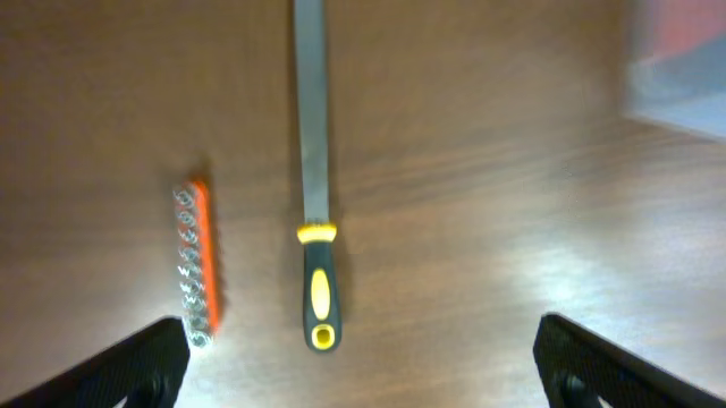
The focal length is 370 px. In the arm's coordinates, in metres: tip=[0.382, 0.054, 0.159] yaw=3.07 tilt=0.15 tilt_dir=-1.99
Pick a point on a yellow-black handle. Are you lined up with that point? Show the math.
Yellow-black handle: pixel (315, 234)
Going straight down, the gripper lands at: (350, 181)
Gap right in the picture ≈ -0.023 m
Gap up in the picture ≈ -0.033 m
Picture right, in the arm's axes = (cos(yaw), sin(yaw)) = (cos(3.07), sin(3.07)) = (-0.997, 0.072)
Picture up, in the arm's axes = (-sin(yaw), cos(yaw)) = (-0.072, -0.997)
Move = gap right × picture right + gap up × picture up = -0.023 × (-0.997, 0.072) + (-0.033) × (-0.072, -0.997) = (0.025, 0.031) m
Target = tip + move = (0.382, 0.054) + (0.025, 0.031) = (0.407, 0.085) m
Distance to move = √(0.025² + 0.031²) = 0.040 m
Lined up (within 0.02 m)? 0.040 ≥ 0.02, so no
